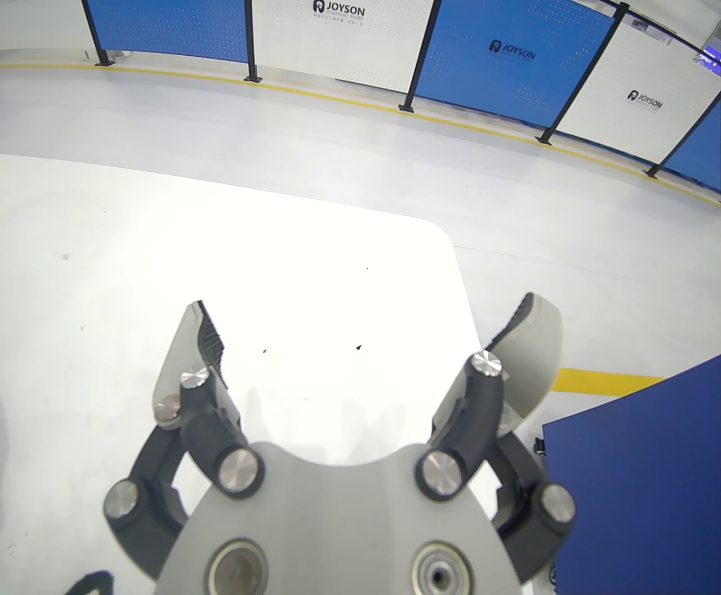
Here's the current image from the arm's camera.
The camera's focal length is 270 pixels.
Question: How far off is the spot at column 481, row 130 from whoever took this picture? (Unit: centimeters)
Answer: I'd say 246.7 centimeters.

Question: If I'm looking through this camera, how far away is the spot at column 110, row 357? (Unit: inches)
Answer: 9.2 inches.

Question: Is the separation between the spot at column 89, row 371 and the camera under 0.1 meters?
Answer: No.

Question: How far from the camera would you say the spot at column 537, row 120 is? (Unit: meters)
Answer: 2.475 meters or so.

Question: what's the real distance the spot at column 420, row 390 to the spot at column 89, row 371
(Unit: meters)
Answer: I get 0.294 meters.

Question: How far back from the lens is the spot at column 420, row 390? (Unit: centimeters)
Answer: Maybe 25.6 centimeters.

